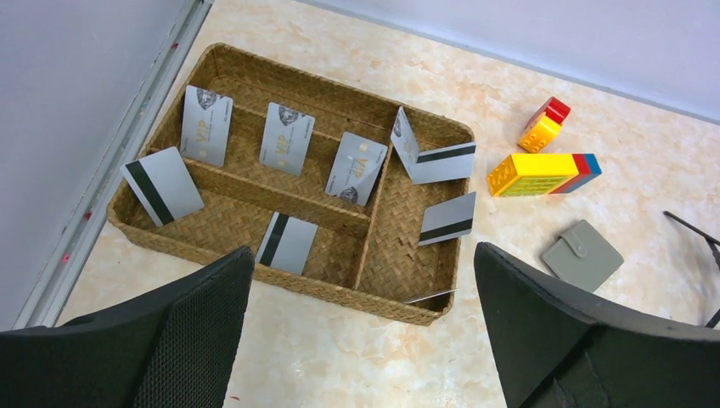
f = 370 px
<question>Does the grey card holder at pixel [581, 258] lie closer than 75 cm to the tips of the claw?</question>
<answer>Yes.</answer>
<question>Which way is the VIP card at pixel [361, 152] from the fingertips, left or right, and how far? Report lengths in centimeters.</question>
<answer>left: 0.6</answer>
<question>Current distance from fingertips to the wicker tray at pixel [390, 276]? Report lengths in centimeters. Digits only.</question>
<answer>29.6</answer>
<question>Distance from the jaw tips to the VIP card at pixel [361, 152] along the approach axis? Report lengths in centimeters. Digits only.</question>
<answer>24.2</answer>
